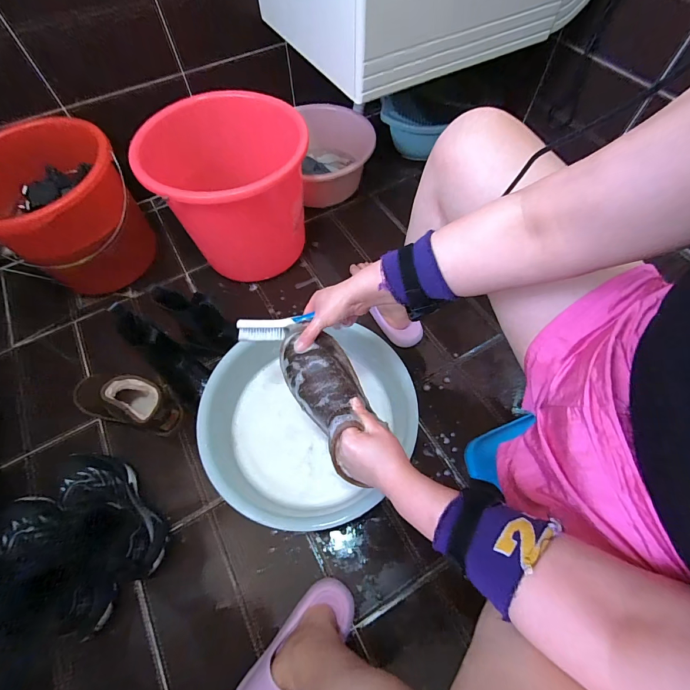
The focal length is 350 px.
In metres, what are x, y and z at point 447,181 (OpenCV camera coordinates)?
(0.141, -0.224, 0.481)

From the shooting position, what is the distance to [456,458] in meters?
0.73

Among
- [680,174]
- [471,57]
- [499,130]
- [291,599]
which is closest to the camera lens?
[680,174]

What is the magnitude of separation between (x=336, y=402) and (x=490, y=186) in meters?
0.33

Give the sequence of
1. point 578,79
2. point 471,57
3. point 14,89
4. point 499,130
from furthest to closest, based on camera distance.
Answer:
point 578,79, point 14,89, point 471,57, point 499,130

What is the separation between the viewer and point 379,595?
24.48 inches

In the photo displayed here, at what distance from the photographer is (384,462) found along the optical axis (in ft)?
1.34

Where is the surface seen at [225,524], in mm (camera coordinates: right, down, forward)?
(-233, 350, 681)

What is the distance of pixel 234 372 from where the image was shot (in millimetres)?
711

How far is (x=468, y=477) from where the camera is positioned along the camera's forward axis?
71.4 centimetres

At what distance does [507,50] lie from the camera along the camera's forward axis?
2.636 ft

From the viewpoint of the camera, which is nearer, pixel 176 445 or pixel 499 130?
pixel 499 130

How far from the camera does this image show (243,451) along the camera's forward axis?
673 millimetres

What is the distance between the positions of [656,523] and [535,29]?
1.01m

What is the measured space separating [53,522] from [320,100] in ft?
4.13

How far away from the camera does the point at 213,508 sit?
0.69 meters

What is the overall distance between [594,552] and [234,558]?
592 mm

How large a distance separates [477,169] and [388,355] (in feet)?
1.20

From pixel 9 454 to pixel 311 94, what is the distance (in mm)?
1228

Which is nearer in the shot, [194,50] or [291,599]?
[291,599]

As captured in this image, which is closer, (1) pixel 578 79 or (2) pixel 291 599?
(2) pixel 291 599

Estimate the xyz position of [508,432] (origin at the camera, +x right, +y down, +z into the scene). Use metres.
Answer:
(0.304, 0.163, 0.648)

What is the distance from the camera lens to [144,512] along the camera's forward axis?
2.142 feet
